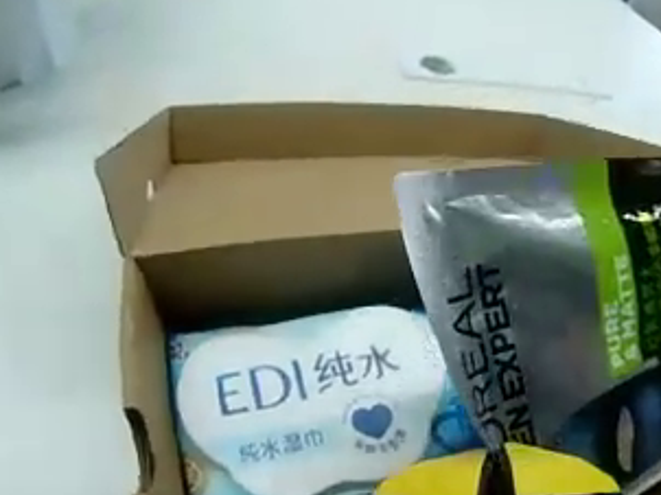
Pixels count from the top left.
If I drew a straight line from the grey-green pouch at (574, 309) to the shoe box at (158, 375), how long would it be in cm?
About 15.6 centimeters, straight-line.

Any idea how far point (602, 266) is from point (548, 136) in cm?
Straight line: 25.6 centimeters.

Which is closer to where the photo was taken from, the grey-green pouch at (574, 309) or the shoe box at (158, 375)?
The grey-green pouch is in front.

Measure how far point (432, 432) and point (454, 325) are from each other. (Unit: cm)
It's about 8.2 centimeters.

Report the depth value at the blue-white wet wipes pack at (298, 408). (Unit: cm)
Roughly 17.3 centimeters from the viewpoint.

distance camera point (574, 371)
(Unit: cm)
Roughly 12.3 centimeters.

